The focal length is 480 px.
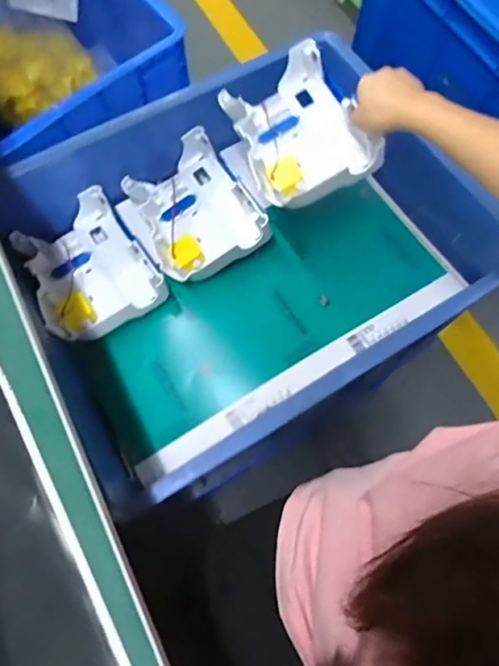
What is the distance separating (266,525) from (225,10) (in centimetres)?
147.7

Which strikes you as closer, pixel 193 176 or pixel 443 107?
pixel 443 107

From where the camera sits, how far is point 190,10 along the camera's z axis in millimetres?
1475

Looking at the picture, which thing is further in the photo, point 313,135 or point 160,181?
point 160,181

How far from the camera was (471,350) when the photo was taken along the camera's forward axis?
46.96 inches

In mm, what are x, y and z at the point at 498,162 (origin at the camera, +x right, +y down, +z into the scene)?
(208, -142, 404)

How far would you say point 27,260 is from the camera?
0.619m

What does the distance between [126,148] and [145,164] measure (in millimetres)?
33

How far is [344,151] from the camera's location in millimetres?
597

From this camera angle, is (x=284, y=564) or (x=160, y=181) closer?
(x=284, y=564)

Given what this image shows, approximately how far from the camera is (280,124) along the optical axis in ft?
1.963

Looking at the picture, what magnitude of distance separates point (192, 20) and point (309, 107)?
1.125 m

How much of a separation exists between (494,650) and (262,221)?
483 millimetres

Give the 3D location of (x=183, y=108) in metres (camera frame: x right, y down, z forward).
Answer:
(-0.088, -0.298, 0.633)

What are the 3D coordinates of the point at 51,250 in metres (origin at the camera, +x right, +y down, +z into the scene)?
(-0.259, -0.107, 0.623)

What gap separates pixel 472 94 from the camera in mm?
763

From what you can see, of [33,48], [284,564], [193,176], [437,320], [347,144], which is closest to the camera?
[284,564]

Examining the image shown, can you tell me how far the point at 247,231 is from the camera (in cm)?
63.2

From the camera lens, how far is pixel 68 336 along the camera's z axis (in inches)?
22.58

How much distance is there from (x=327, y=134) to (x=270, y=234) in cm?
14.3

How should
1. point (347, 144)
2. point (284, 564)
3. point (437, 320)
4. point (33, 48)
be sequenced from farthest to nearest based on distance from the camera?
1. point (33, 48)
2. point (347, 144)
3. point (437, 320)
4. point (284, 564)

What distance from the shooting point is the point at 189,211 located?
64.9cm

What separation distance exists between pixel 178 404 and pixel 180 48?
0.466 metres
